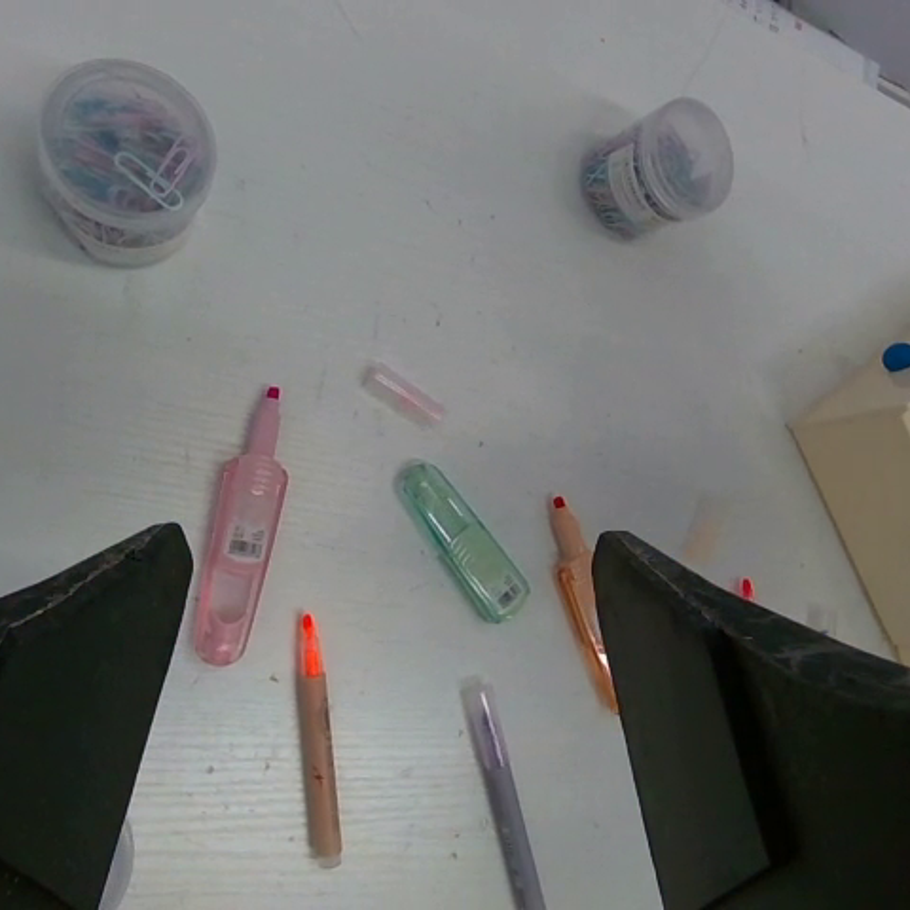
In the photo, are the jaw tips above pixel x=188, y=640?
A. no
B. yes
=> B. yes
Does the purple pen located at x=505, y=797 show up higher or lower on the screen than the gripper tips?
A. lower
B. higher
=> A. lower
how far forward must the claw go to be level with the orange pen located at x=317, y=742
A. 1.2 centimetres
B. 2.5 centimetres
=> B. 2.5 centimetres
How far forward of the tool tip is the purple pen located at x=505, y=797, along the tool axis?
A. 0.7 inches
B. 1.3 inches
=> A. 0.7 inches
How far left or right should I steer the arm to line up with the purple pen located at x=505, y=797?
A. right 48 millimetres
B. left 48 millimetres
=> A. right 48 millimetres
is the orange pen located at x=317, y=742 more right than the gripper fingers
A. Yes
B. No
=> B. No
